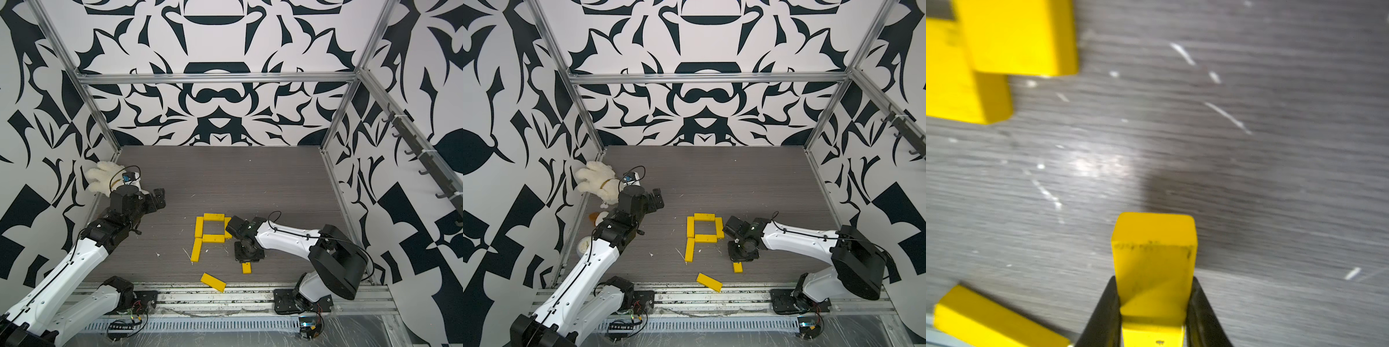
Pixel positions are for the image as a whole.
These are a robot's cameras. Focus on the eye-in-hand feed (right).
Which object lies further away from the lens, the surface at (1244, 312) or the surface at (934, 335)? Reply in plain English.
My answer is the surface at (934, 335).
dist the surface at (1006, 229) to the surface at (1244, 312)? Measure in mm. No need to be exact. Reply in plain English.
Around 142 millimeters.
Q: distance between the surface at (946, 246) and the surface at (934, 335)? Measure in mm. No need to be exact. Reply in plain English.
roughly 126 millimeters
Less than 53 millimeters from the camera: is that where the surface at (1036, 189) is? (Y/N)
N
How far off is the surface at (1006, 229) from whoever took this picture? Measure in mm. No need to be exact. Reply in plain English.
Around 112 millimeters.
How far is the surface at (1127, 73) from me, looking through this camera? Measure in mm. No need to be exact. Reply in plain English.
It's 70 millimeters away.
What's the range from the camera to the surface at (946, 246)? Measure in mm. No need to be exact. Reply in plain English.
About 127 millimeters.
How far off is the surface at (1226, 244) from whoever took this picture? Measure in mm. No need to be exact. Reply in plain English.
Around 93 millimeters.
